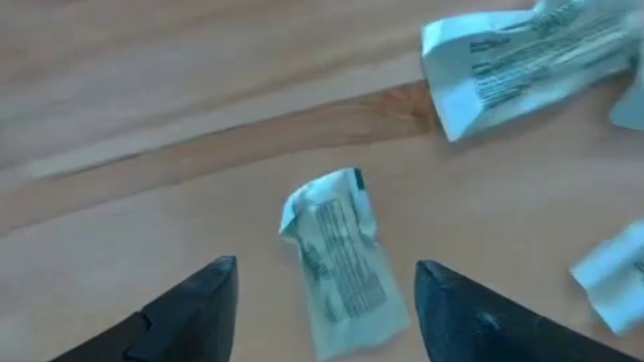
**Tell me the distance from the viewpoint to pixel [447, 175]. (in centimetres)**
13.8 cm

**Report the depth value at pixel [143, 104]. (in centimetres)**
12.8 cm

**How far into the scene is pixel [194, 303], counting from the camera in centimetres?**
7.6 cm

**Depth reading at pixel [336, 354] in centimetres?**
15.2 cm

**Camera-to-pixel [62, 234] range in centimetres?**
13.6 cm

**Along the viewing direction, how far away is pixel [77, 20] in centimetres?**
12.1 cm

